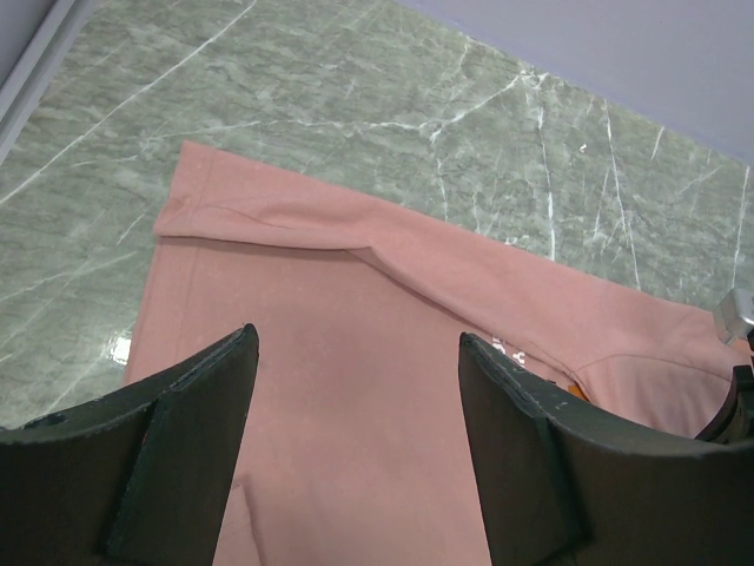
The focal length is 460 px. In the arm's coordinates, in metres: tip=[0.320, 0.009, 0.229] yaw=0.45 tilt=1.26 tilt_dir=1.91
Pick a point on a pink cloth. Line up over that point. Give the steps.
Pink cloth: pixel (359, 289)
Going straight down, the gripper lands at: (274, 405)
Error right in the picture ~ 0.061 m
Error up in the picture ~ 0.097 m
Picture right, in the arm's axes = (cos(yaw), sin(yaw)) = (cos(0.45), sin(0.45)) = (0.900, 0.435)
Picture up, in the arm's axes = (-sin(yaw), cos(yaw)) = (-0.435, 0.900)
Move = error right * picture right + error up * picture up = 0.061 * (0.900, 0.435) + 0.097 * (-0.435, 0.900) = (0.013, 0.114) m
Target = tip + move = (0.320, 0.009) + (0.013, 0.114) = (0.333, 0.123) m
Length of the move = sqrt(0.013**2 + 0.114**2) = 0.115 m
Lined up already (within 0.02 m)? 0.115 >= 0.02, so no
